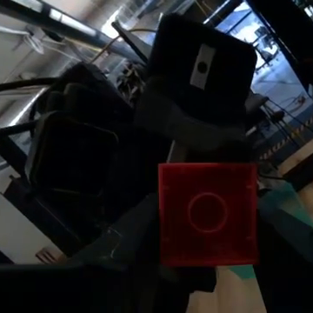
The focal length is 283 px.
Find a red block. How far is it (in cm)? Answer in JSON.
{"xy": [207, 213], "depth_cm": 8.7}
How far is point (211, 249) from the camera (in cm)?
8.7
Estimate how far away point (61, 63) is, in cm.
431.7
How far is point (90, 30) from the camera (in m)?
3.212
